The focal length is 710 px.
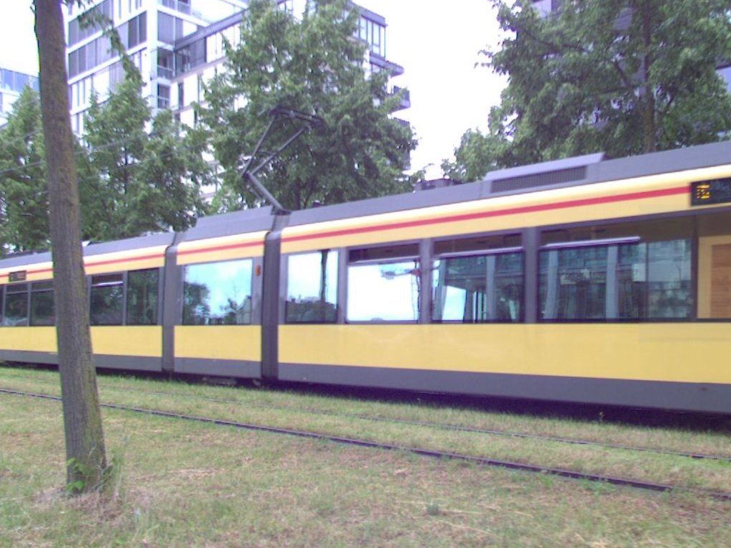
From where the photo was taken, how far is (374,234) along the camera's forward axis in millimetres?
11371

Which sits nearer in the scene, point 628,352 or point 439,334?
point 628,352

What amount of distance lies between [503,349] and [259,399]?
4.59 m

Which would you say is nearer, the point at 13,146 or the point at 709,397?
the point at 709,397

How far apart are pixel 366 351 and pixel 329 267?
5.65 feet

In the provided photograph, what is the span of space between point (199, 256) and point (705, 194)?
32.7ft

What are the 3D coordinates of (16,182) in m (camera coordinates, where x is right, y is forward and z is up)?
(-15.77, 33.00, 3.98)

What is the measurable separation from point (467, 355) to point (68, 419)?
5.73 meters

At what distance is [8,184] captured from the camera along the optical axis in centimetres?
3137

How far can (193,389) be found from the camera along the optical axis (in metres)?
14.1

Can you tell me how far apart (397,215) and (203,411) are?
4.11m

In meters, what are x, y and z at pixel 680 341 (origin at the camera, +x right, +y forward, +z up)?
(3.59, 7.97, -0.75)

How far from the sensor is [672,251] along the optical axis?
1010cm

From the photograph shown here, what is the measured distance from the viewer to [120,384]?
50.5 feet

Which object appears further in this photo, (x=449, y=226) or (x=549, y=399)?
(x=449, y=226)

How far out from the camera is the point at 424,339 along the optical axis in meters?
10.5

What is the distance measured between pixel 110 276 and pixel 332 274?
24.5 ft

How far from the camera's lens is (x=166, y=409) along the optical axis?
35.9 ft

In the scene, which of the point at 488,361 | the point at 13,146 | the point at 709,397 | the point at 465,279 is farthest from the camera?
the point at 13,146

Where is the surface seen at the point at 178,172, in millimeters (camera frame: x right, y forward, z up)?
(-6838, 26617, 3602)

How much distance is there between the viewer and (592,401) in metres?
8.66

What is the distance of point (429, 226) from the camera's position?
10586 millimetres

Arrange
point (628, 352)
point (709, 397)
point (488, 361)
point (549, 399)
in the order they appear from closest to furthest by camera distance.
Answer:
point (709, 397) < point (628, 352) < point (549, 399) < point (488, 361)
